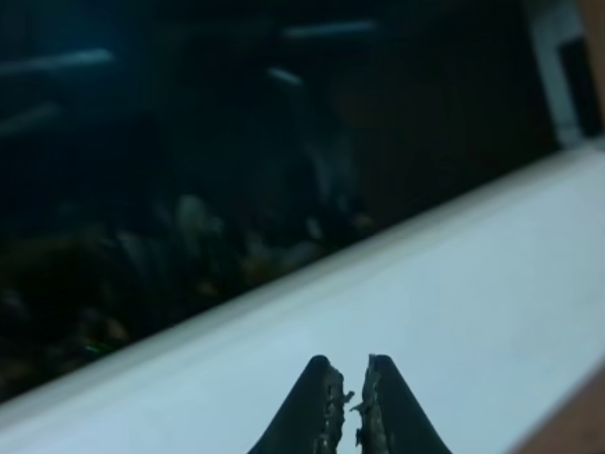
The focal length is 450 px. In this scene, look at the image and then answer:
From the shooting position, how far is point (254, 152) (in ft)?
2.62

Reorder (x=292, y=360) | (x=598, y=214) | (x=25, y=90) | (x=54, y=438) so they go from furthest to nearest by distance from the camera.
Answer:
(x=598, y=214) → (x=25, y=90) → (x=292, y=360) → (x=54, y=438)

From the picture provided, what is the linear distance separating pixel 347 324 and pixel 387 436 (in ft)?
1.62

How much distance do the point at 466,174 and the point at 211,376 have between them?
69.3 cm

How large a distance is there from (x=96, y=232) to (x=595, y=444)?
0.78m

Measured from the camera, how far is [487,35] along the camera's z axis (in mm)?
968

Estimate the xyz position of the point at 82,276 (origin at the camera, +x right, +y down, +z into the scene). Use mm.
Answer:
(-304, 70, 667)

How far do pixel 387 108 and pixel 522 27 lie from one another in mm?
409

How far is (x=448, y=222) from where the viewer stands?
0.64 meters

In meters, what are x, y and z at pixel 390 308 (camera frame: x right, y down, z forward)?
(0.115, 0.106, 0.575)

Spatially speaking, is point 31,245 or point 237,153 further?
point 237,153

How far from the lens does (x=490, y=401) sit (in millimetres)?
639

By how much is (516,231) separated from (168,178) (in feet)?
1.84

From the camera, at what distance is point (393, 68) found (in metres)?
0.92

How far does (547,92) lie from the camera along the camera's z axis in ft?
3.08

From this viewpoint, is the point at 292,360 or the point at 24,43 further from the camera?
the point at 24,43

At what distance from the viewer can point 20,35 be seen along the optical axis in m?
0.71

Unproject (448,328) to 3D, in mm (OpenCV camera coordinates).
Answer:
(206, 142, 614)

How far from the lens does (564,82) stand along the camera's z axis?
0.89m

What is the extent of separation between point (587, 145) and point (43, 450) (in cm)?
100.0

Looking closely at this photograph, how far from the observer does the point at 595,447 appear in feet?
1.96

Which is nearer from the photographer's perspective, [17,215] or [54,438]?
[54,438]

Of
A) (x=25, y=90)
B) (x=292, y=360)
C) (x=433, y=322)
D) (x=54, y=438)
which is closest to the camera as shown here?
(x=54, y=438)
